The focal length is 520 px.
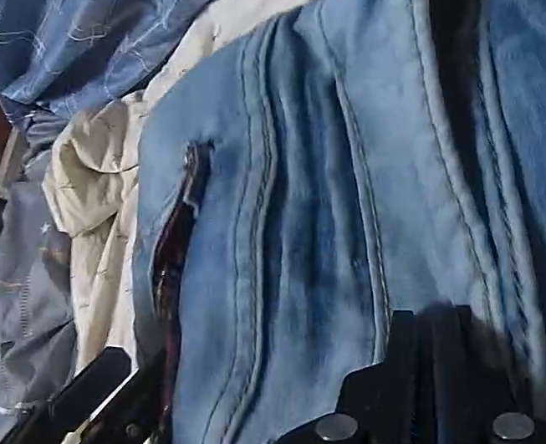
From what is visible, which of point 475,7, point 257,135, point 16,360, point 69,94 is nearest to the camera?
point 475,7

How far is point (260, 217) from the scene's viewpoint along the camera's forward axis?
5.57 inches

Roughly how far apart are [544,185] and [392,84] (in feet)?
0.14

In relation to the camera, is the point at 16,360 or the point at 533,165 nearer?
the point at 533,165

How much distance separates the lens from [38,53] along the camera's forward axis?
60.5 centimetres

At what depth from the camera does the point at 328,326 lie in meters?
0.12

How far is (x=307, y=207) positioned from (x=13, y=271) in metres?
0.58

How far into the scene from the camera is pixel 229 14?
42.0 cm

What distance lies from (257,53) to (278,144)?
3.4cm

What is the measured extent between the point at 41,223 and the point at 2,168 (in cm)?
19.7

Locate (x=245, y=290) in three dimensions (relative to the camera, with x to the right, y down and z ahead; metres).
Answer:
(-0.008, 0.019, 0.141)

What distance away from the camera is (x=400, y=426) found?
0.08m

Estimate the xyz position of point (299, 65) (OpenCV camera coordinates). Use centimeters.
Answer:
(0.7, -4.5, 14.6)

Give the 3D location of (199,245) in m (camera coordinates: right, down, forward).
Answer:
(-0.023, 0.007, 0.162)

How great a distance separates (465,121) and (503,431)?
66 millimetres

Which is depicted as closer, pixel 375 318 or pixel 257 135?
pixel 375 318

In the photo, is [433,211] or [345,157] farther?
[345,157]

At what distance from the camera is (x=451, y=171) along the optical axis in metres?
0.10

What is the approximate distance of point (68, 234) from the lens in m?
0.56

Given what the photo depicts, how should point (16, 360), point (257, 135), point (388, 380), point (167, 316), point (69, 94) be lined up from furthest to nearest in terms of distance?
1. point (69, 94)
2. point (16, 360)
3. point (167, 316)
4. point (257, 135)
5. point (388, 380)

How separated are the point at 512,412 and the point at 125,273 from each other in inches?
16.81

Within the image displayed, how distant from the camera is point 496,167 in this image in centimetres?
9.9

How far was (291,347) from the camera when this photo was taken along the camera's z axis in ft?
0.42
